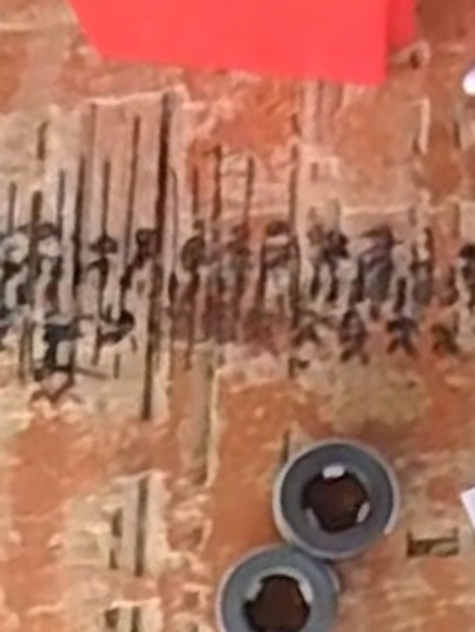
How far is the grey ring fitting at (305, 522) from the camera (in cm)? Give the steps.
Edges: (272, 499), (399, 499)
Real size: about 5.1 cm
Size in the image = 399 - 272 = 127 px
Focal length: about 1270 px
Depth = focal length * real size / size in the image = 1270 * 5.1 / 127 = 51.0 cm
